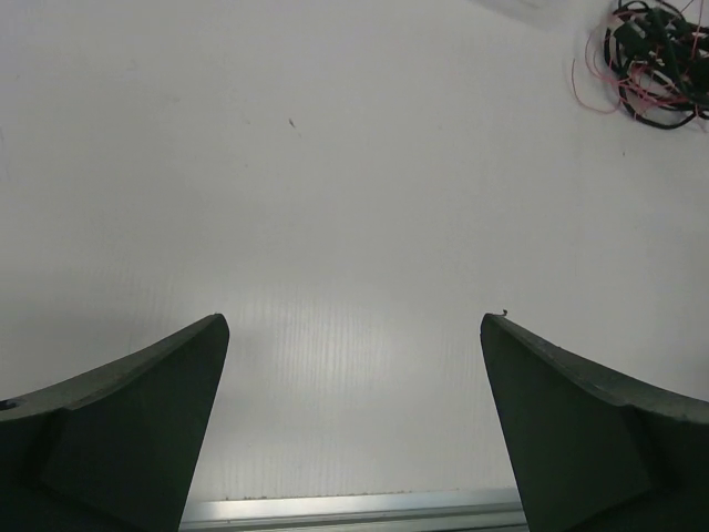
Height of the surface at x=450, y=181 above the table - 0 cm
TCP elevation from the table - 17 cm
